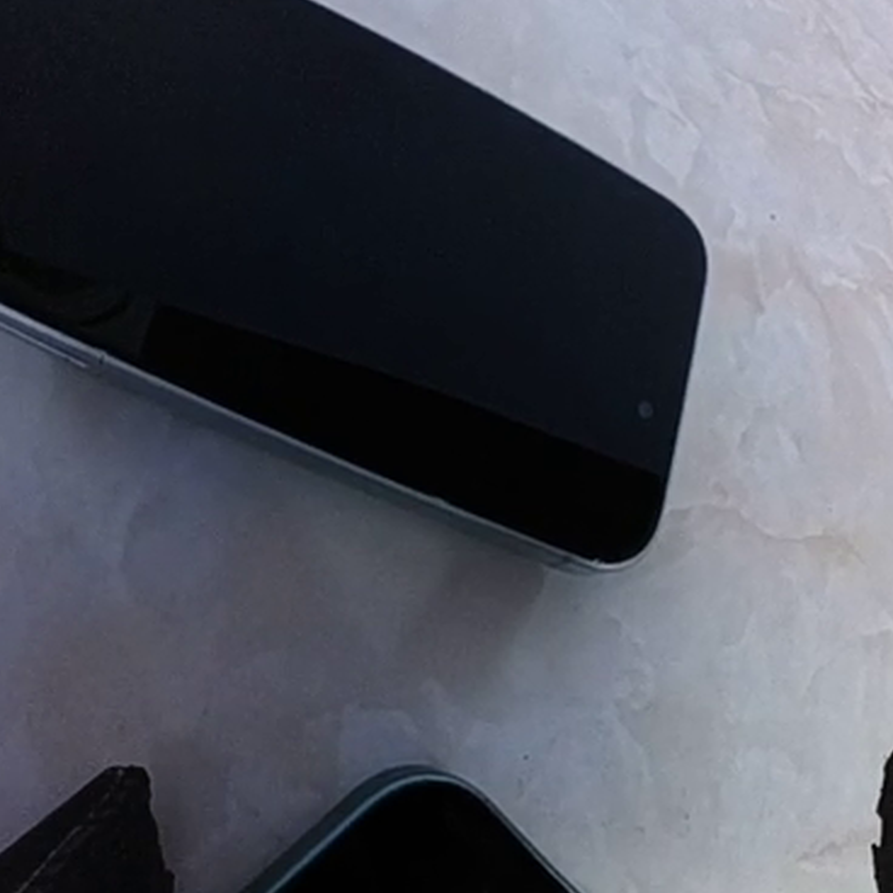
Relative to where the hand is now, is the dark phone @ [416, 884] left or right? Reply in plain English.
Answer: Left, I think.
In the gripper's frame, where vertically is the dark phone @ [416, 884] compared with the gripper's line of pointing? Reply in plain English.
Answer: Go 22 mm down.
